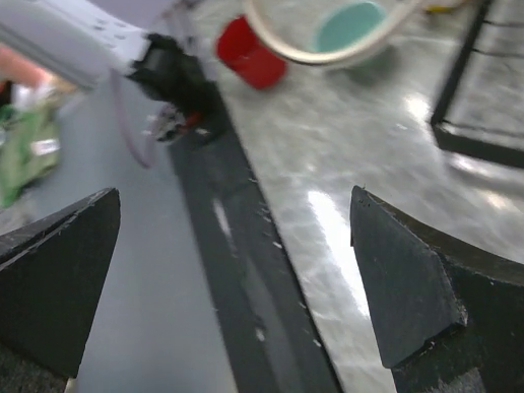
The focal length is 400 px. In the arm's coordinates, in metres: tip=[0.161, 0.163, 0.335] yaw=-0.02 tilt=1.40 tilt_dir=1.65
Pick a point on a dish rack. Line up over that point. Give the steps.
Dish rack: at (498, 114)
Spot straight below the gripper: (419, 300)
Error right in the image ≈ 0.114 m
Error up in the image ≈ 0.177 m
Image right, in the arm's axes = (cos(yaw), sin(yaw)) = (cos(-0.02), sin(-0.02)) = (1.000, -0.020)
Image up, in the arm's axes = (-sin(yaw), cos(yaw)) = (0.020, 1.000)
Move = error right · image right + error up · image up = 0.114 · (1.000, -0.020) + 0.177 · (0.020, 1.000) = (0.118, 0.175) m
Target = tip + move = (0.161, 0.163) + (0.118, 0.175) = (0.279, 0.338) m
Length of the move = √(0.118² + 0.175²) = 0.211 m
Already lined up (within 0.02 m)? 0.211 ≥ 0.02, so no
